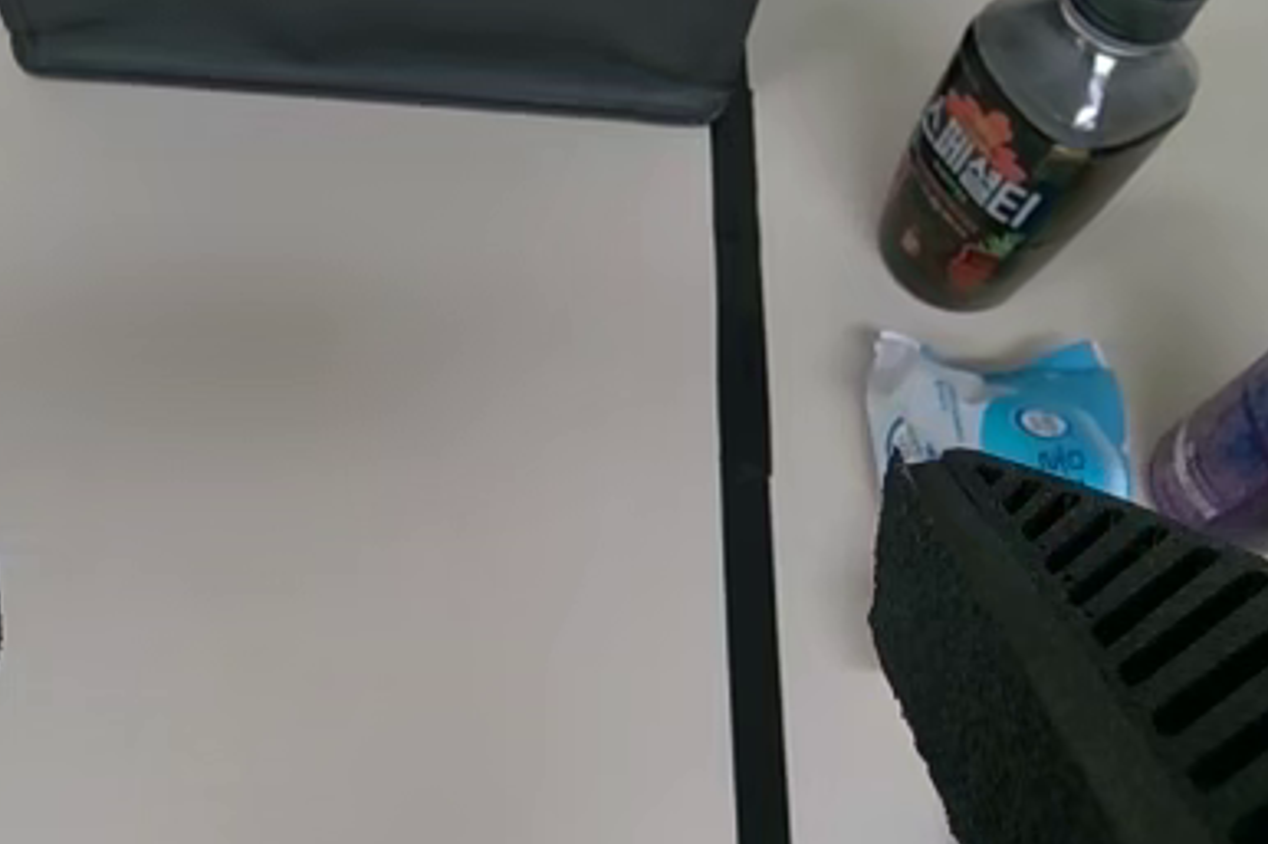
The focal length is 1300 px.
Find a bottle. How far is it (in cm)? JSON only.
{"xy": [1069, 80], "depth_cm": 40.2}
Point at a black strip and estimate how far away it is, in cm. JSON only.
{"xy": [734, 149], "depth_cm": 53.7}
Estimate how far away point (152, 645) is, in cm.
42.9
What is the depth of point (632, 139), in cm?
53.1
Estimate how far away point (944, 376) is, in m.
0.45
